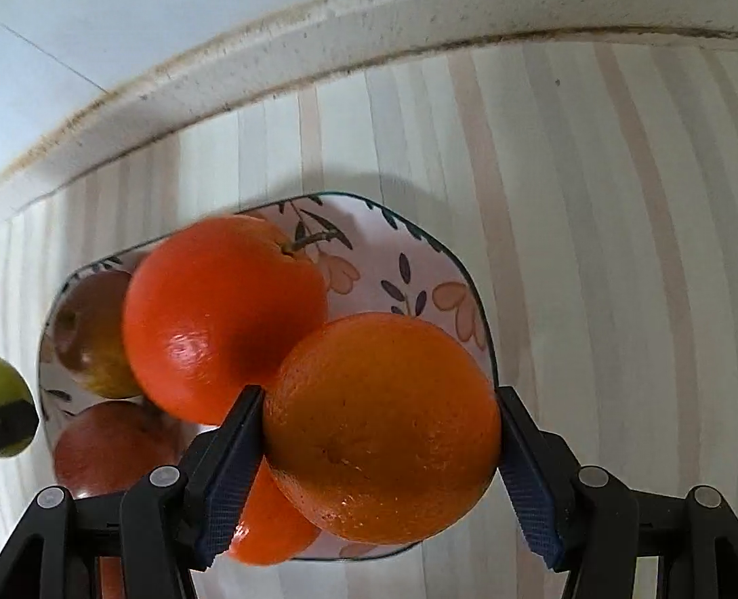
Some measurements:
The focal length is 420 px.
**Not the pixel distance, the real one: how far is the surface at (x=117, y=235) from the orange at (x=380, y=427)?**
About 0.238 m apart.

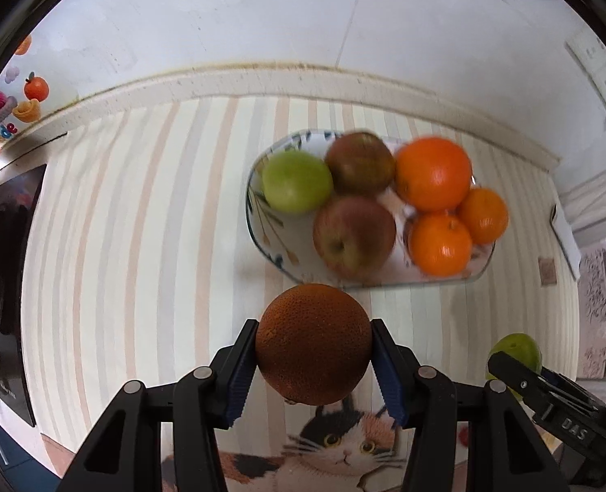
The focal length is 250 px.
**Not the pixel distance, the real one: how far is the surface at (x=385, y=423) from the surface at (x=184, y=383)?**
About 0.215 m apart.

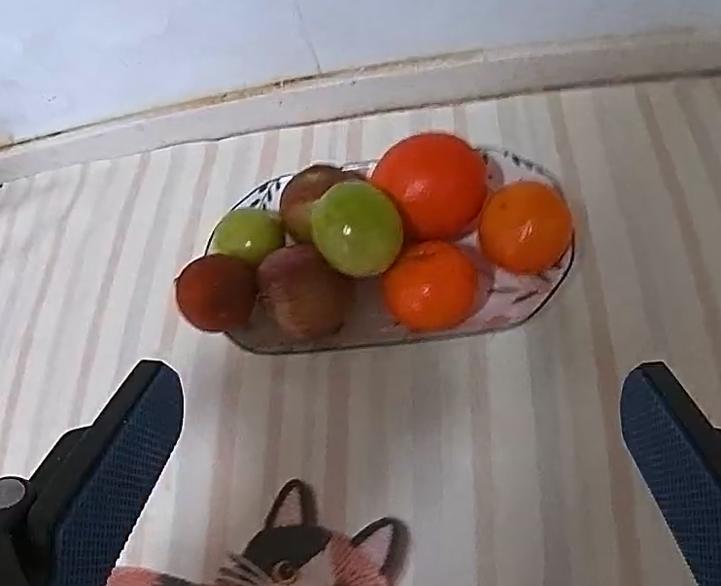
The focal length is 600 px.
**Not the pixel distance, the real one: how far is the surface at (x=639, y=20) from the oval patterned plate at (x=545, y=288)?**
About 0.261 m apart.

